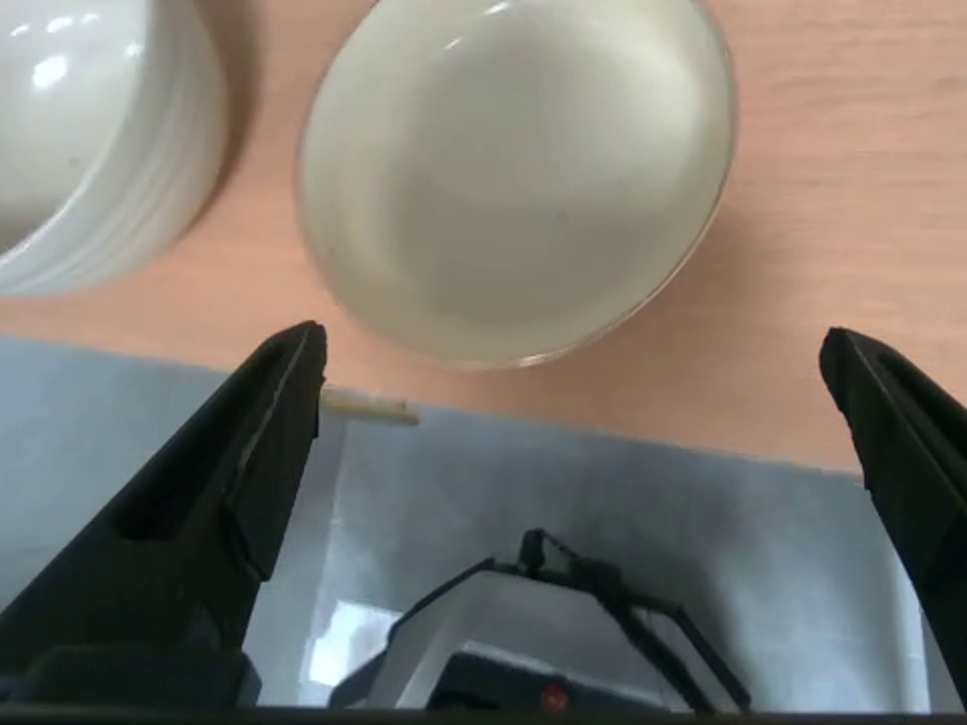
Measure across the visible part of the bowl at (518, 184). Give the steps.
Physical size ≈ 14.3 cm
Edge pixels: (297, 184), (724, 184)
Size in pixels = 724 − 297 = 427 px
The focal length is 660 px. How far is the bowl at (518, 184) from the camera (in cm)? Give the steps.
Depth = focal length × physical size / size in pixels = 660 × 14.3 / 427 = 22.1 cm
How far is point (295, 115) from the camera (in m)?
0.28
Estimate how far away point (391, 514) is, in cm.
105.2
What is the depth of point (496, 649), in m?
0.84
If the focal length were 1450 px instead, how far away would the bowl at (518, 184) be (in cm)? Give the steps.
Depth = focal length × physical size / size in pixels = 1450 × 14.3 / 427 = 48.6 cm
